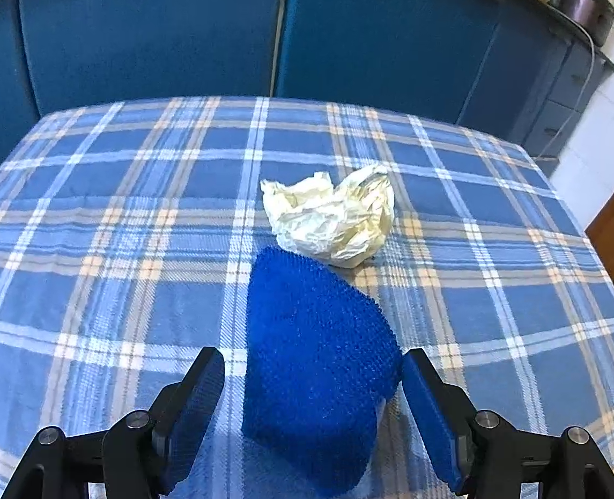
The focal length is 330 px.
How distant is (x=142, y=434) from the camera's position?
2.54 inches

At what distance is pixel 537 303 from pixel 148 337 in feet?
0.750

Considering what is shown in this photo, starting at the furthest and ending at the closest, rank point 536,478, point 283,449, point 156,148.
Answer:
point 156,148 → point 283,449 → point 536,478

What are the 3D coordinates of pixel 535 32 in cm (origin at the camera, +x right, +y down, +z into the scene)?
(56.3, -55.5, 54.3)

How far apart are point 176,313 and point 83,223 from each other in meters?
0.097

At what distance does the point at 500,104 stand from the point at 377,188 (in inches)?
32.32

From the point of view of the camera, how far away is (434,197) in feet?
0.758

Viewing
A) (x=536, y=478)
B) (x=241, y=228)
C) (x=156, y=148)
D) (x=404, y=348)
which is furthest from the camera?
(x=156, y=148)

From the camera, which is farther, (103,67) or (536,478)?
(103,67)

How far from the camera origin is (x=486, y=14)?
490mm

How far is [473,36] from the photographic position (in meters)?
0.530

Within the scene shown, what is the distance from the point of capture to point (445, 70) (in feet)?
1.908

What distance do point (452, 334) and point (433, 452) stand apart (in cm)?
9.2

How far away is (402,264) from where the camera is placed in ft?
0.605

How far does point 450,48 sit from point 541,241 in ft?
1.733

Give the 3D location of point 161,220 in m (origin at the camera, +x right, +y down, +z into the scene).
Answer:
(-0.087, -0.018, 0.185)

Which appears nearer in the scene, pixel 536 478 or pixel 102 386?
pixel 536 478

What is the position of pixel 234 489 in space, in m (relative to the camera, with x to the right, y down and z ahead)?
(-0.029, 0.092, 0.101)

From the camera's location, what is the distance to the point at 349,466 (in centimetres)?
9.6

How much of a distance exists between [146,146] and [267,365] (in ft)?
0.681

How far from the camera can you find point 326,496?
10.0 centimetres

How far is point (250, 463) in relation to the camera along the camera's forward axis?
0.109 meters

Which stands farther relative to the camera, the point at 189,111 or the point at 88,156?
the point at 189,111
